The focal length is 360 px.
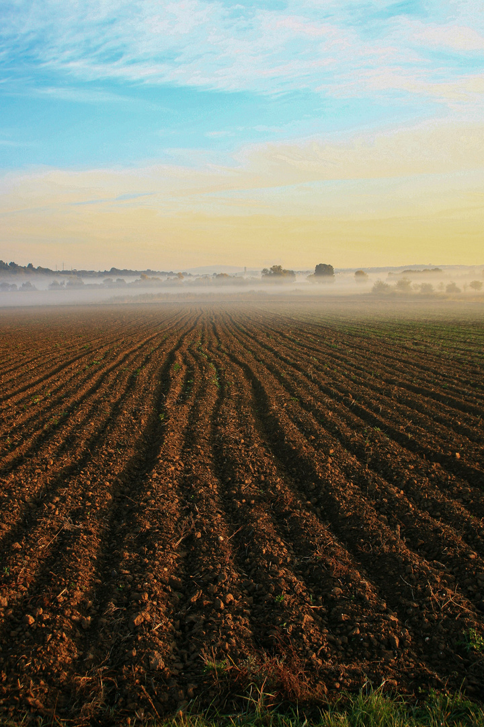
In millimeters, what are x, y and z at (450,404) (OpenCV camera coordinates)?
(5790, 1128, 10039)

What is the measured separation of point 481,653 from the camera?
3.19m

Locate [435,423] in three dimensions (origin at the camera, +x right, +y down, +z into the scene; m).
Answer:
(4.55, 1.42, 8.52)

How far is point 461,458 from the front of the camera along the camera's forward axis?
6805 millimetres

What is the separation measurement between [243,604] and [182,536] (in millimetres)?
1235

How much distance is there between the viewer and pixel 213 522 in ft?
16.4

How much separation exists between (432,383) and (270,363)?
611cm

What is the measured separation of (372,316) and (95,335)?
2934cm

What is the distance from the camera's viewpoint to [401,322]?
33.2 metres

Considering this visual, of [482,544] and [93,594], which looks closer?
[93,594]

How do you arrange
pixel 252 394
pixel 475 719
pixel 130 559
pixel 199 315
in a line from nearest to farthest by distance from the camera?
1. pixel 475 719
2. pixel 130 559
3. pixel 252 394
4. pixel 199 315

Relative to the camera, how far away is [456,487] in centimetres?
593

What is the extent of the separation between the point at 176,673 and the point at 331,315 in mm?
42287

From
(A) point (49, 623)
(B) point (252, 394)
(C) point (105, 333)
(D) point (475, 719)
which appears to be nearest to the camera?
(D) point (475, 719)

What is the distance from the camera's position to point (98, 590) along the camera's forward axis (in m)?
3.89

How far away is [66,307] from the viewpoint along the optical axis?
234ft

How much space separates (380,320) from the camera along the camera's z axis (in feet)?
118

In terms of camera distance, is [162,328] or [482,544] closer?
[482,544]

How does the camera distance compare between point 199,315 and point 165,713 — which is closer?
point 165,713

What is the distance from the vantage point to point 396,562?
428cm

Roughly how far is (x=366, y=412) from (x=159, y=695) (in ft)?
25.0

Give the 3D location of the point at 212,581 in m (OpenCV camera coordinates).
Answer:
(-0.32, 2.41, 4.00)

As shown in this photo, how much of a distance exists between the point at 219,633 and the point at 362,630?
1356 mm
